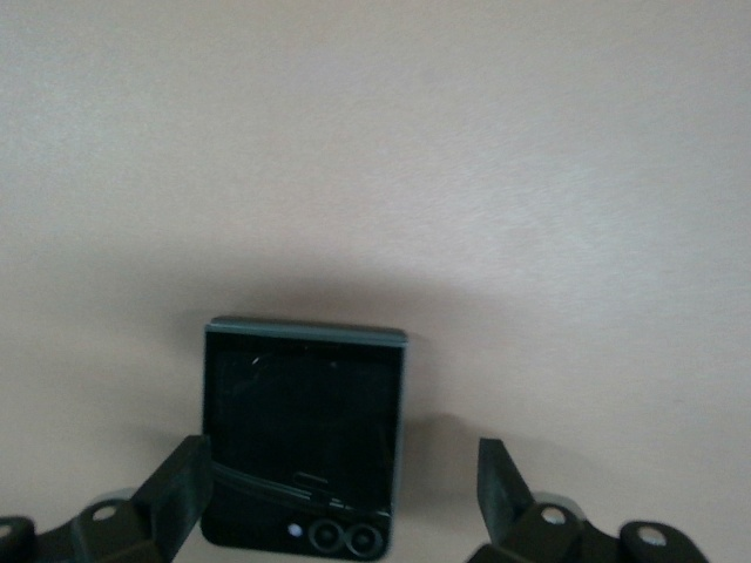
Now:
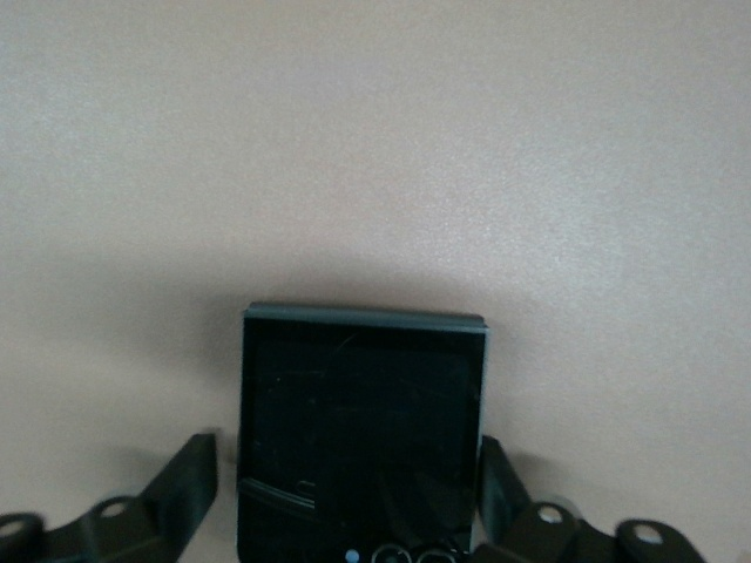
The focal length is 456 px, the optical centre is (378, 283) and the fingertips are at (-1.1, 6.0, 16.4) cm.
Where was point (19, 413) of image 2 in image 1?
[34, 392]
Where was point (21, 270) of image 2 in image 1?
[28, 263]
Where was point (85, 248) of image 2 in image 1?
[85, 242]
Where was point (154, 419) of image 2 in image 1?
[153, 400]
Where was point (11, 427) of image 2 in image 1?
[27, 405]
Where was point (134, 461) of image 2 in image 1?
[138, 436]
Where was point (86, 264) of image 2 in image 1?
[85, 261]
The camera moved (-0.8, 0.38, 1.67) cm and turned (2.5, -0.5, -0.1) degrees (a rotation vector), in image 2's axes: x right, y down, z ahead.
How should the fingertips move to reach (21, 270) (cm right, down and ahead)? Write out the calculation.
Same point in image 1: (28, 263)
Lens distortion: small, but the parallax is too slight for a reliable depth
Depth by eye ~ 15.5 cm
Right of the camera ~ -12.3 cm
Down from the camera ~ -0.4 cm
From the fingertips = (right, down, depth) - fingertips = (-12.3, -0.4, 15.5) - (-1.1, 6.0, 16.4) = (-11.2, -6.4, -0.9) cm
Between the fingers? no
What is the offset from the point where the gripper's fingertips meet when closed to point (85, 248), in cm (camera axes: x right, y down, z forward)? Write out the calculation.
Same point in image 1: (85, 242)
Lens distortion: small
Corrected for the turn = (85, 242) rotated by (-2.5, 0.5, 0.1) degrees = (92, 262)
Disparity in y = 262 - 248 = 14 px
Pixels from centre = 262 - 283 = -21 px
Depth = (focal length * move down - pixels from centre * move ahead) / disparity = (456 * 0.38 - (-21) * 1.67) / 14 = (173.28 - (-35.07)) / 14 = 208.35 / 14 = 14.9 cm
Right of the camera = (x - centre x) * depth / focal length = (85 - 378) * 14.9 / 456 = -9.6 cm
Down from the camera = (y - centre y) * depth / focal length = (248 - 283) * 14.9 / 456 = -1.1 cm
From the fingertips = (right, down, depth) - fingertips = (-9.6, -1.1, 14.9) - (-1.1, 6.0, 16.4) = (-8.5, -7.1, -1.5) cm
Between the fingers? no
